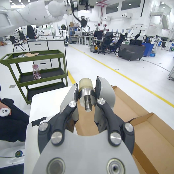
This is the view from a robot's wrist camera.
**Please determine how far apart the surface at (147, 130) and the surface at (56, 64) are. No need to be exact.**
2.0 metres.

**Checking: how far is the surface at (63, 13) from my camera right now? No need to be exact.**
0.4 metres.

**the depth at the surface at (82, 13)? No need to be exact.**
5.1 metres.

**how much farther is the surface at (29, 67) compared to the surface at (56, 64)
No need to be exact.**
0.5 metres.

